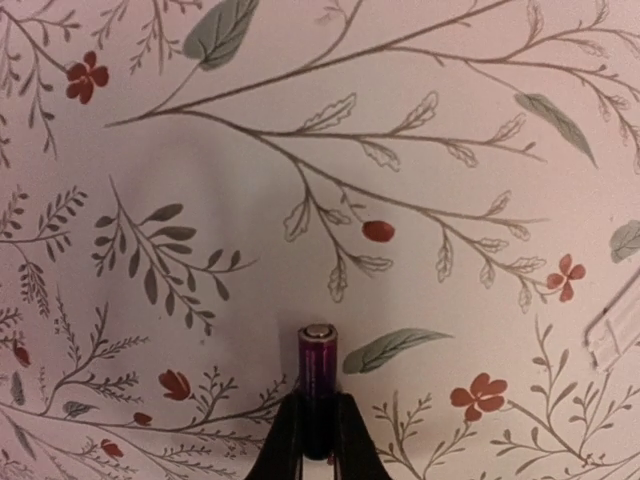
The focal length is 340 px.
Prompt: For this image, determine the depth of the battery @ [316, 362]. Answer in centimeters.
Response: about 8.4 centimetres

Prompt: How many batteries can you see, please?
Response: One

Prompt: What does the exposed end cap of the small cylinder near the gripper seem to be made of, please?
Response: Shiny metal

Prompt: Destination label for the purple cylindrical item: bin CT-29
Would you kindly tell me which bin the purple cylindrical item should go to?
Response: It should go to bin CT-29.

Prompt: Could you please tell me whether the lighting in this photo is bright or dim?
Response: Fairly dim

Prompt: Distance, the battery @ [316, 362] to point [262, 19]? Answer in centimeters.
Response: about 9.4 centimetres

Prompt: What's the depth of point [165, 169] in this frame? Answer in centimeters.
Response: about 8.8 centimetres

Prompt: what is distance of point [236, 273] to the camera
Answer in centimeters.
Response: about 9.1 centimetres

